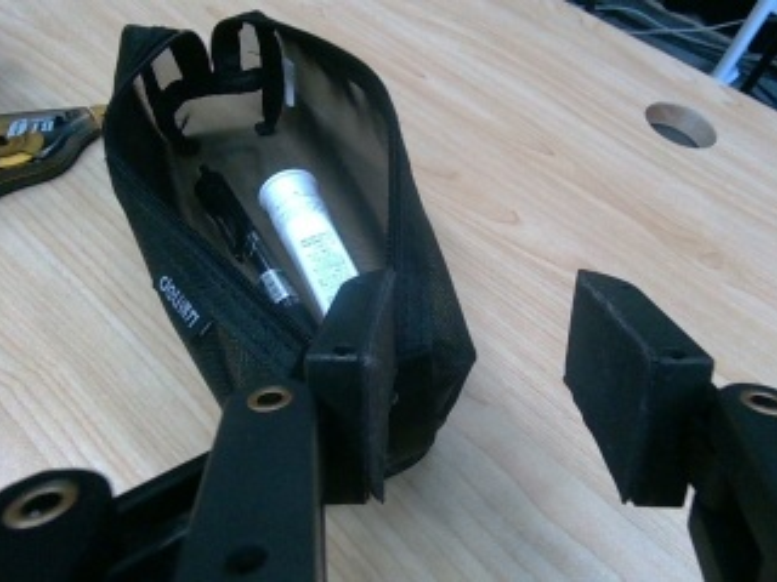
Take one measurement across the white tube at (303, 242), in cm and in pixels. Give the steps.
Real size ≈ 2.0 cm
Endpoints: (287, 250), (333, 228)
Size in the image = √((333 - 287)² + (250 - 228)²) = 51 px
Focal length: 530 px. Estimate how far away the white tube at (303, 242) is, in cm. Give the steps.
Distance from the camera = focal length × real size / size in the image = 530 × 2.0 / 51 = 20.8 cm
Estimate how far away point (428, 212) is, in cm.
26.4
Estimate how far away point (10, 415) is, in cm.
17.5
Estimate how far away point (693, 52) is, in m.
1.73
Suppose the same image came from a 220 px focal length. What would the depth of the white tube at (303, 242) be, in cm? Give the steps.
Distance from the camera = focal length × real size / size in the image = 220 × 2.0 / 51 = 8.6 cm
